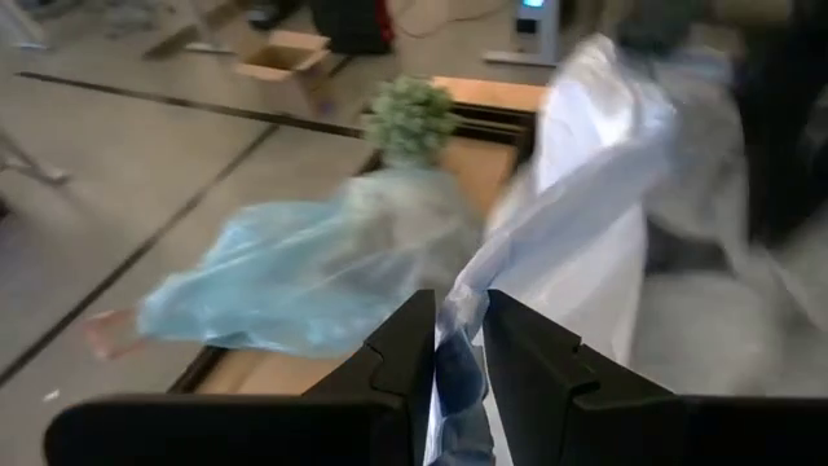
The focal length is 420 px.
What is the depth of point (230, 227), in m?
0.529
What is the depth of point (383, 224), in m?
0.508
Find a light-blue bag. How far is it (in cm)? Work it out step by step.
Location: (312, 267)
Edge pixels: (137, 324), (480, 229)
Apparent size = √((480 - 137)² + (324 - 229)²) = 356 px
Actual size ≈ 40.6 cm
Depth = focal length × actual size / apparent size = 420 × 40.6 / 356 = 47.9 cm
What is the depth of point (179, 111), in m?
2.720
